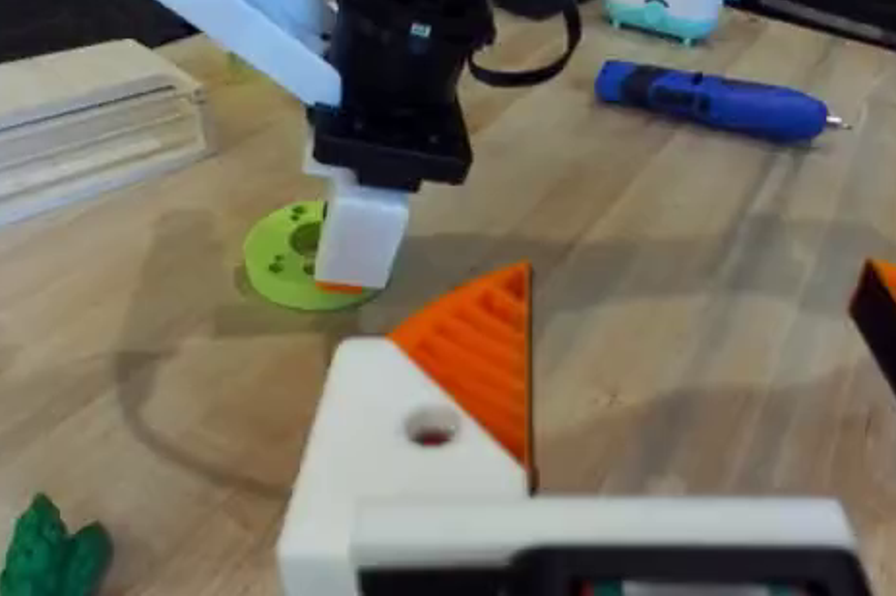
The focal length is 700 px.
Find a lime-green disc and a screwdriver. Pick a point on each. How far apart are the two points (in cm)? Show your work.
Lime-green disc: at (281, 244), depth ≈ 41.2 cm
Screwdriver: at (771, 113), depth ≈ 60.6 cm
Offset across the image ≈ 37.2 cm
Depth offset = 60.6 − 41.2 = 19.4 cm
Distance = √(offset across the image² + depth offset²) = √(37.2² + 19.4²) = 42.0 cm
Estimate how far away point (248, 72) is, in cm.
61.6
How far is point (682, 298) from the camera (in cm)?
44.3
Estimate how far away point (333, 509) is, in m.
0.12
